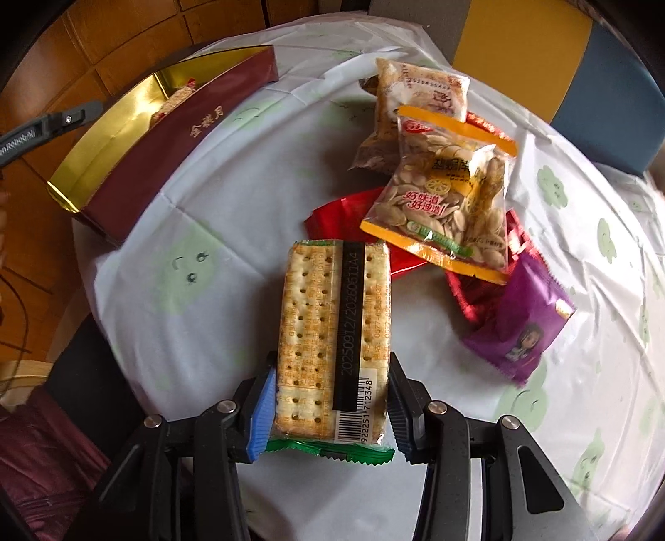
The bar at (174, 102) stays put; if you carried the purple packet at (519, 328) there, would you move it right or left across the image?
left
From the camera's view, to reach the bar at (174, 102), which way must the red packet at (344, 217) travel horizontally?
left
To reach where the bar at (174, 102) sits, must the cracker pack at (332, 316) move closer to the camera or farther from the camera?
farther
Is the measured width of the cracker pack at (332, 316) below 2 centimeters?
no
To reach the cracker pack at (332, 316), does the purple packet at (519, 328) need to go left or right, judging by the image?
left
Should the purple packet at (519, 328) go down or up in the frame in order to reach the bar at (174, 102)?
up
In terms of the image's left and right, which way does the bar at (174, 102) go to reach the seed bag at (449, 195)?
right
